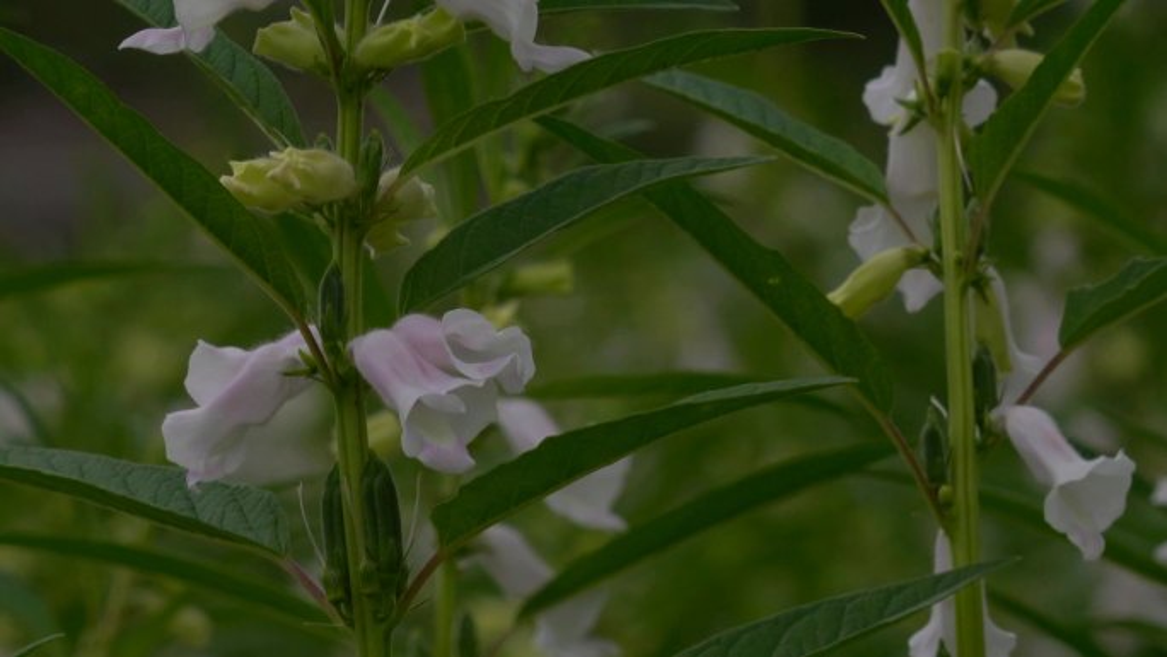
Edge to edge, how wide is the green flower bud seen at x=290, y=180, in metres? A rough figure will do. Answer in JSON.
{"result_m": 0.01}

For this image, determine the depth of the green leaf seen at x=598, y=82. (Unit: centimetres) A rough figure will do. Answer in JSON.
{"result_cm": 52}

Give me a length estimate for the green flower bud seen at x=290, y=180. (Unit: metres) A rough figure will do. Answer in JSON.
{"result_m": 0.02}

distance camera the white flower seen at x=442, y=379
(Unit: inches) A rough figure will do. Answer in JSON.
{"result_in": 20}

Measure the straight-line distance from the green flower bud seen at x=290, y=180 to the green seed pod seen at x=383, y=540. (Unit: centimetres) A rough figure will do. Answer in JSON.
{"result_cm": 6}

